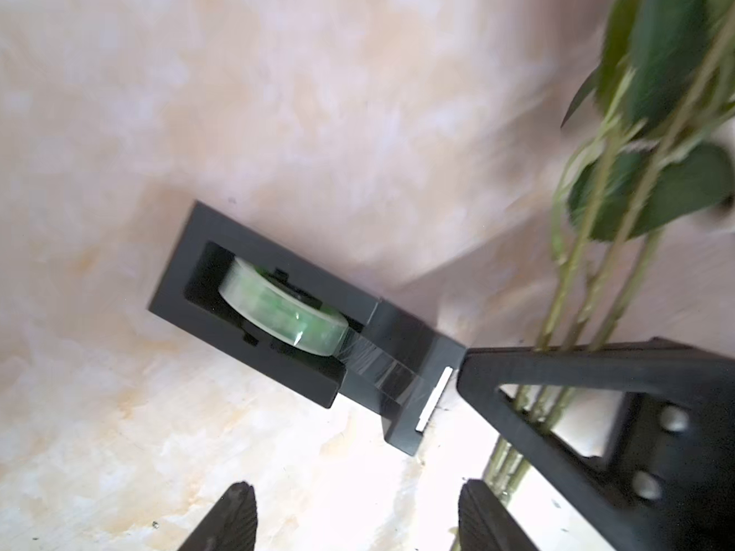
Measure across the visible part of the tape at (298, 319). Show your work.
Actual size: about 8.0 cm
Edge pixels: (223, 279), (422, 386)
Apparent size = sqrt((422 - 223)^2 + (386 - 279)^2) = 226 px
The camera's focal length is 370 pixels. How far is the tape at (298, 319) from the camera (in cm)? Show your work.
Depth = focal length * actual size / apparent size = 370 * 8.0 / 226 = 13.1 cm
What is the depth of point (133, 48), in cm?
18.9
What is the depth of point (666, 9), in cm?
11.2
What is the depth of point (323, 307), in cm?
13.6
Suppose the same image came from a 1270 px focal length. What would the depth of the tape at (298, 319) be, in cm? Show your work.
Depth = focal length * actual size / apparent size = 1270 * 8.0 / 226 = 45.0 cm
